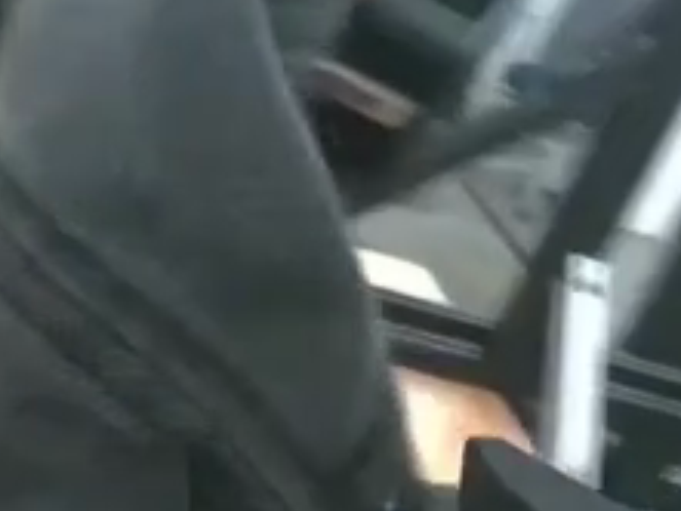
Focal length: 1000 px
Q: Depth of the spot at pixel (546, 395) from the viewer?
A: Depth: 64 centimeters.
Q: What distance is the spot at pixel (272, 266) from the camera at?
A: It's 11 centimeters away.
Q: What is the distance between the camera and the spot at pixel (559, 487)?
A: The depth is 9 centimeters.
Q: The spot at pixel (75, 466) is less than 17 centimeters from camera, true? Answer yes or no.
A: Yes.
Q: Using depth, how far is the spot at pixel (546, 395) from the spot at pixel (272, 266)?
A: approx 56 centimeters
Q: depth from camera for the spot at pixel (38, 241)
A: About 11 centimeters from the camera.
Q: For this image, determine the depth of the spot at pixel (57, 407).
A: 11 centimeters from the camera.
